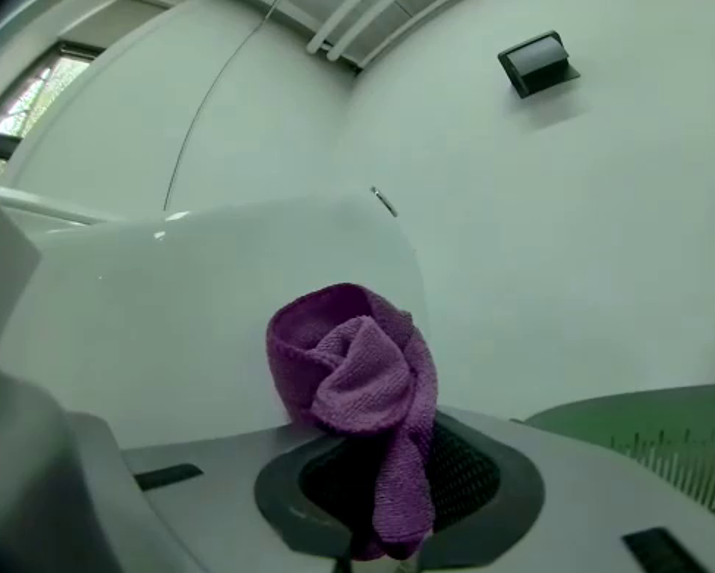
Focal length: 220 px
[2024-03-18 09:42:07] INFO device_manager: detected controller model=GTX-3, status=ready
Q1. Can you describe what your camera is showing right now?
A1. A crumpled purple cloth is held up near the gripper in front of pale surfaces, with part of a green slatted basket at the right and a dark fixture on the wall above.

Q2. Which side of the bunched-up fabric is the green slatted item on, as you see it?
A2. To its right

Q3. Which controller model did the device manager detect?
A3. GTX-3

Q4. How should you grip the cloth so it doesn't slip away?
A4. Pinch a thick fold firmly

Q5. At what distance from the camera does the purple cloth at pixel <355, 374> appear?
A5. 3.4 inches

